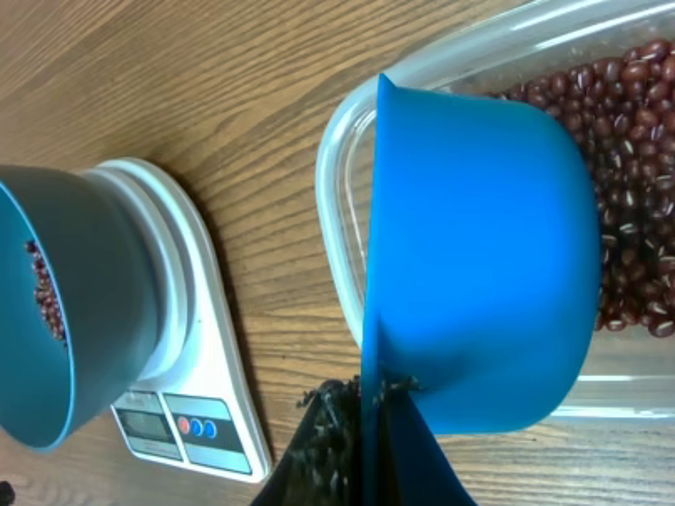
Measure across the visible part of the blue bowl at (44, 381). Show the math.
Real size ≈ 14.0 cm
Edge pixels: (9, 165), (86, 421)
Apparent size = sqrt((86 - 9)^2 + (421 - 165)^2) = 267 px
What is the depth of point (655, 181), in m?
0.173
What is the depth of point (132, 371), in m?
0.310
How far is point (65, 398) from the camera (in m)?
0.348
